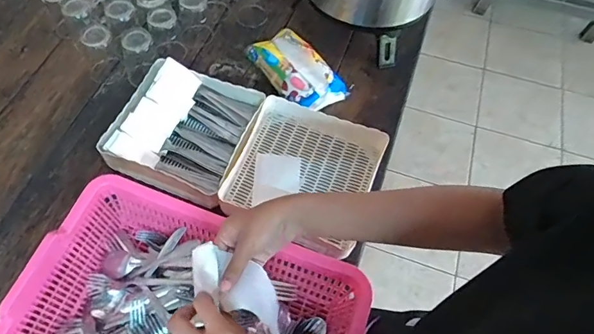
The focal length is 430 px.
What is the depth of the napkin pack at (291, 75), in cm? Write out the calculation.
Opposite edges: (267, 40), (329, 106)
True size ≈ 16.9 cm
Size in the image = √((329 − 267)² + (106 − 40)²) = 91 px
Depth = focal length × true size ÷ size in the image = 430 × 16.9 ÷ 91 = 79.9 cm
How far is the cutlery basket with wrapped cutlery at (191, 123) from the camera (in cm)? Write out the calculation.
Opposite edges: (96, 143), (217, 197)
True size ≈ 22.5 cm
Size in the image = √((217 − 96)² + (197 − 143)²) = 133 px
Depth = focal length × true size ÷ size in the image = 430 × 22.5 ÷ 133 = 72.7 cm
